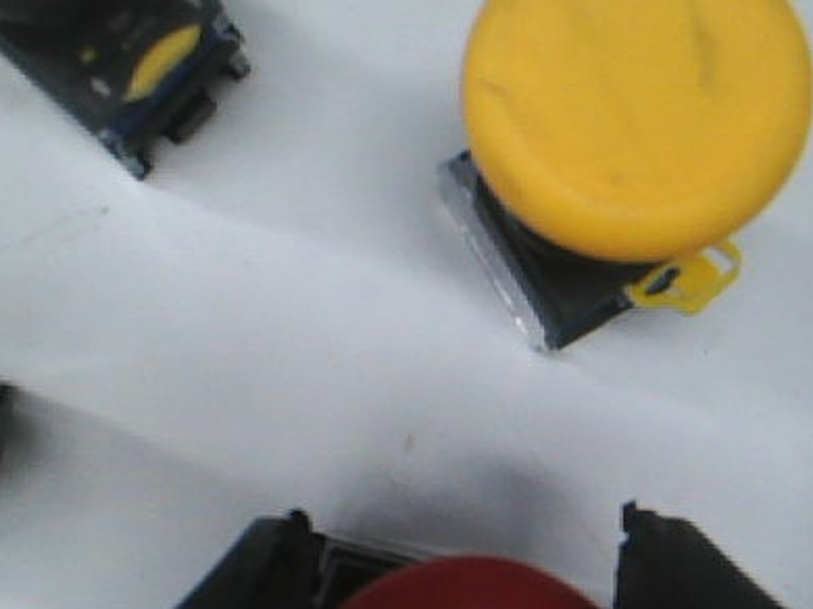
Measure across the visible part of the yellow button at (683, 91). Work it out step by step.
True size: about 3.8 cm
Endpoints: (463, 91), (811, 91)
Size in the image = 811 - 463 = 348 px
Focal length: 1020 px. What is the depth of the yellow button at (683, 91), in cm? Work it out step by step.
Depth = focal length * true size / size in the image = 1020 * 3.8 / 348 = 11.1 cm
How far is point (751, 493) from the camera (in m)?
0.18
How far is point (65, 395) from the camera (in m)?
0.18
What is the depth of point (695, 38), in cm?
11.0
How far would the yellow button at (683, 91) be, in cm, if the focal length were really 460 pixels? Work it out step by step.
Depth = focal length * true size / size in the image = 460 * 3.8 / 348 = 5.0 cm
